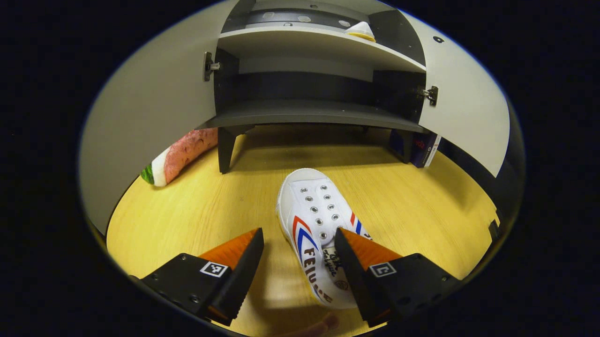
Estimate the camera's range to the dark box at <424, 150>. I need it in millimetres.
277 mm
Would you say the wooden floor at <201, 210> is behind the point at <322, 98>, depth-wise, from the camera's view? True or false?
false
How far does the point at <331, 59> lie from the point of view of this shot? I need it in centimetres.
33.4 cm
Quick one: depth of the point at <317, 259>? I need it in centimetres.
11.3 cm
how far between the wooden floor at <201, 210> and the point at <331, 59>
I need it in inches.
21.4 in
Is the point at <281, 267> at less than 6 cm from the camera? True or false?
false
